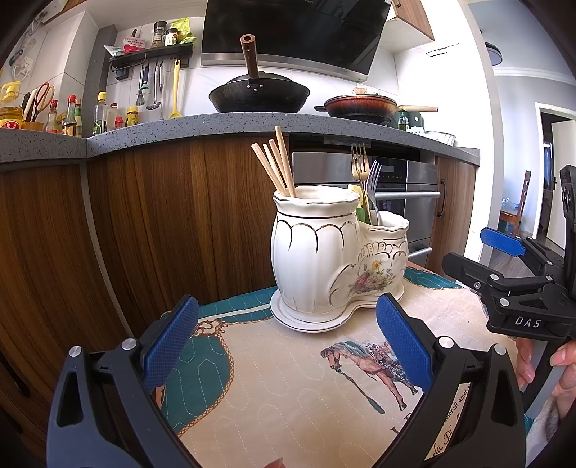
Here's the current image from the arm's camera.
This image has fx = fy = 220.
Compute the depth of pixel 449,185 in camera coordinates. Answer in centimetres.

I'd say 71.8 centimetres.

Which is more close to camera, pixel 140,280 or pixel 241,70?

The closer one is pixel 140,280.

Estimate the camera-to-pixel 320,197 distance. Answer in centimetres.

It's about 23.8 centimetres away.

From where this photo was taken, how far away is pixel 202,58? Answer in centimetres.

Maybe 69.8 centimetres.

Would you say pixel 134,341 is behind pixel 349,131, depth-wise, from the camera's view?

no

